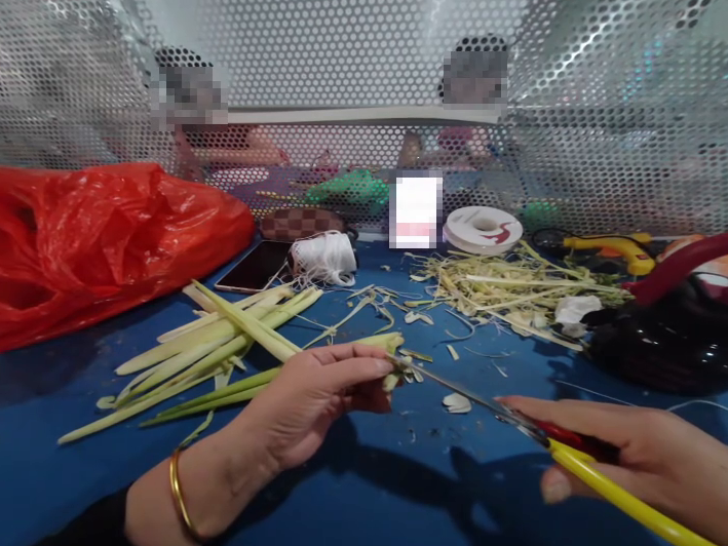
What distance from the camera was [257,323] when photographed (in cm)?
34.5

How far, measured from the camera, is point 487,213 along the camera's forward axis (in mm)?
517

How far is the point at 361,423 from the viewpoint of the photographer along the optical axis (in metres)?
0.28

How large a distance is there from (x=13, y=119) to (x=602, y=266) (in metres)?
1.94

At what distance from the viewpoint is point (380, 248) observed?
1.857 ft

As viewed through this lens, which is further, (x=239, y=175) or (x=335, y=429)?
(x=239, y=175)

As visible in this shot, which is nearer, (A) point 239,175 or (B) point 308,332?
(B) point 308,332

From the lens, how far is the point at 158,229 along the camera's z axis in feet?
1.27

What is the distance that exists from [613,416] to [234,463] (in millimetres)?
217

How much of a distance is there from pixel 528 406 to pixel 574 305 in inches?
8.45

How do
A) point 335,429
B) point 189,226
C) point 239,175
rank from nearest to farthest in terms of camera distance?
point 335,429, point 189,226, point 239,175

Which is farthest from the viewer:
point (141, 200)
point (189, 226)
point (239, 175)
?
point (239, 175)

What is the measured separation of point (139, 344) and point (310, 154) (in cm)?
92.1

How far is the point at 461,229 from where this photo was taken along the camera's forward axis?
487mm

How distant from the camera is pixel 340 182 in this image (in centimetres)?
63.4

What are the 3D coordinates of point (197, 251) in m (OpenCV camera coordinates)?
(-0.225, -0.038, 0.419)

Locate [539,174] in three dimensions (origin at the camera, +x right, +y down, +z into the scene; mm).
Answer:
(304, -228, 577)

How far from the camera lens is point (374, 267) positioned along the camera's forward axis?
0.51m

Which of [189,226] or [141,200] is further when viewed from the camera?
[189,226]

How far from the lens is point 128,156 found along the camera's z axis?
47.61 inches

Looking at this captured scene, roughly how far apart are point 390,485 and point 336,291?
28.4cm

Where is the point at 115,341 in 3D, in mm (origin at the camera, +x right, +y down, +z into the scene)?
(-295, 108, 361)

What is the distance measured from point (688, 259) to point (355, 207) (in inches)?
18.23
